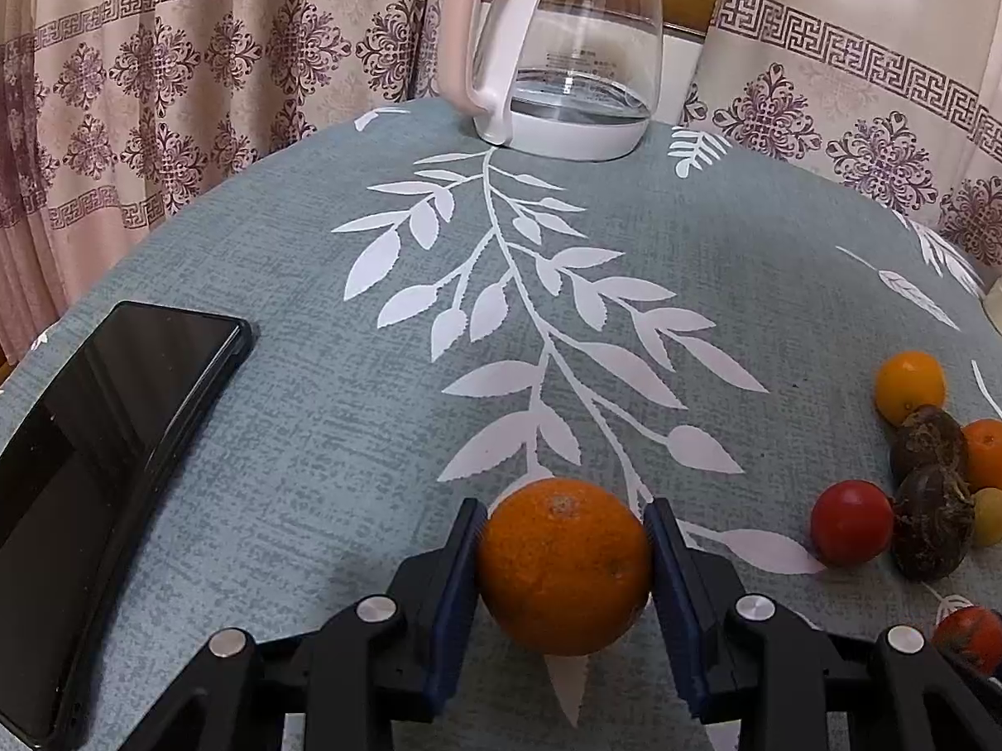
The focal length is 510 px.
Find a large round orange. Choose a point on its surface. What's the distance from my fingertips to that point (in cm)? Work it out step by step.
Where the fingertips would meet: at (561, 520), depth ≈ 13.1 cm
Large round orange: at (564, 555), depth ≈ 9.5 cm
Forward = object depth − fingertip depth = 9.5 − 13.1 = -3.6 cm
Right of the fingertips ≈ 0.1 cm
Down from the fingertips ≈ -0.2 cm
Total distance = √(forward² + right² + down²) = √((-3.6)² + 0.1² + (-0.2)²) = 3.6 cm
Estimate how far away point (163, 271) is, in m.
0.178
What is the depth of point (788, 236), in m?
0.319
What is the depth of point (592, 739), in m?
0.100
